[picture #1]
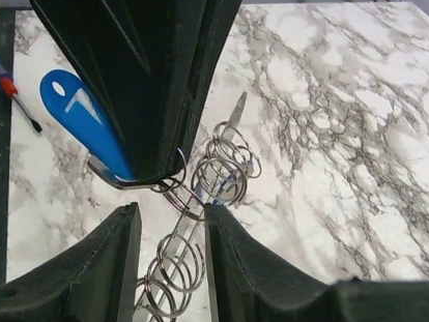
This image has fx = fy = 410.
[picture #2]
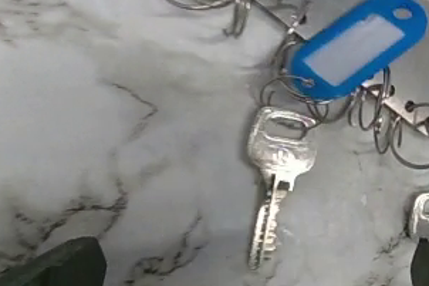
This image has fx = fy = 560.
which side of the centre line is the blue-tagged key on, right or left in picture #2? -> right
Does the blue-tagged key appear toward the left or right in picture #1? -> left
